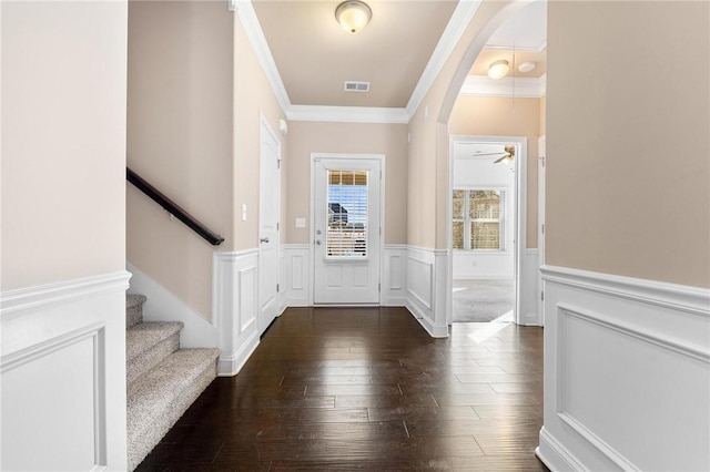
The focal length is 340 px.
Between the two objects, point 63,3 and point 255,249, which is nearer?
point 63,3

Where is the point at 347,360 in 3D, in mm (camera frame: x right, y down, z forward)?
(-57, 987, 2676)

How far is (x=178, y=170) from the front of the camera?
7.82 ft

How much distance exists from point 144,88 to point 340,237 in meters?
2.81

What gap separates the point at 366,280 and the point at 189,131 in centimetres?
297

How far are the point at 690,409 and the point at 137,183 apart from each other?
280 centimetres

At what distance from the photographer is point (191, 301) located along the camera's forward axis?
7.80ft

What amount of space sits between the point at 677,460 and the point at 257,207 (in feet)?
9.51

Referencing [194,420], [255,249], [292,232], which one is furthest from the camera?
[292,232]

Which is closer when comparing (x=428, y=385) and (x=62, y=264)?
(x=62, y=264)

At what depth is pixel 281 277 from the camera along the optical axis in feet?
14.3

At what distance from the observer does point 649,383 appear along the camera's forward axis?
103 cm

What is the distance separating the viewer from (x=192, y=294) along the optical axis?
93.6 inches

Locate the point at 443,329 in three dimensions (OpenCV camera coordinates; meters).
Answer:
(0.87, 0.92, 3.33)

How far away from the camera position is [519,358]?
2.76 meters

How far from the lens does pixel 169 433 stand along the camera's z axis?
1706 millimetres

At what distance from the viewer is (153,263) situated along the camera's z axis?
2.36m

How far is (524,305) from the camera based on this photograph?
12.4 feet

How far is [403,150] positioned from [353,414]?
11.8 feet

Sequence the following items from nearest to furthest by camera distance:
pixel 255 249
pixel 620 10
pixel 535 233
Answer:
pixel 620 10 < pixel 255 249 < pixel 535 233

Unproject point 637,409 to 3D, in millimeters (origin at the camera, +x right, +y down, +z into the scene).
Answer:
(895, 550, 1072)

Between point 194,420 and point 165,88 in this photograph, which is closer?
point 194,420

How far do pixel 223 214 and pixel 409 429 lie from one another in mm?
1798
